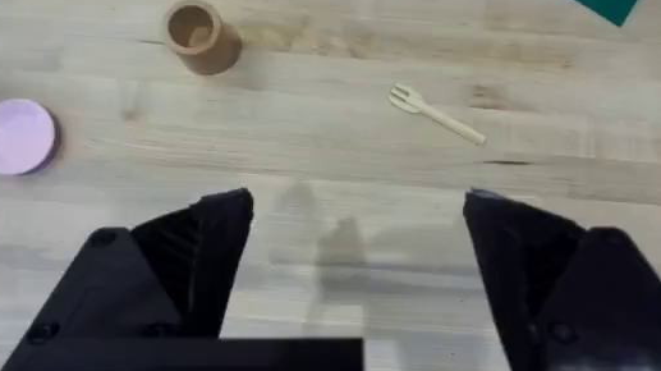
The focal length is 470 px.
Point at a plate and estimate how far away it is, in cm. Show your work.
Pixel: (15, 137)
Edges: (17, 99), (17, 174)
Apparent span = 174 - 99 = 75 px
Real span ≈ 7.9 cm
Depth = focal length * real span / apparent span = 470 * 7.9 / 75 = 49.5 cm
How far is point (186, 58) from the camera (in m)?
0.462
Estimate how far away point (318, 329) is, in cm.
46.6
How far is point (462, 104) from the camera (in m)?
0.508
